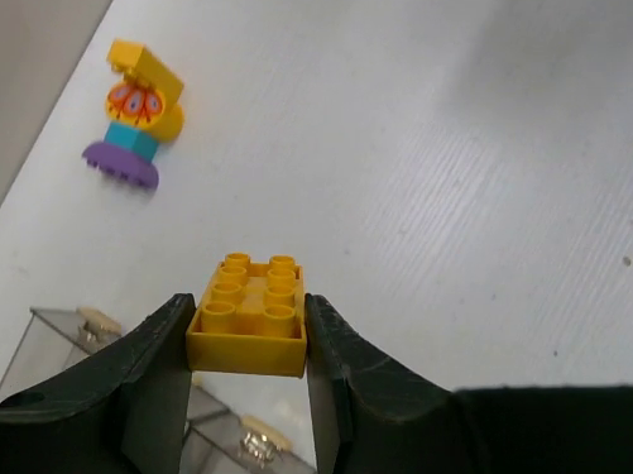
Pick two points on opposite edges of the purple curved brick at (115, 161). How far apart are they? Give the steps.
Real size ≈ 6.7 cm
Endpoints: (85, 150), (158, 178)
Apparent size = sqrt((158 - 85)^2 + (178 - 150)^2) = 78 px
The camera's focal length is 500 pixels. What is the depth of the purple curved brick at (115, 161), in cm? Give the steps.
Distance from the camera = focal length * real size / apparent size = 500 * 6.7 / 78 = 42.9 cm
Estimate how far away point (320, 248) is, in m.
0.371
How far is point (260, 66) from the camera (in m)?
0.416
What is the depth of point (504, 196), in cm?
33.2
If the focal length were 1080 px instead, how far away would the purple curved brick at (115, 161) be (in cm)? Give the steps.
Distance from the camera = focal length * real size / apparent size = 1080 * 6.7 / 78 = 92.8 cm
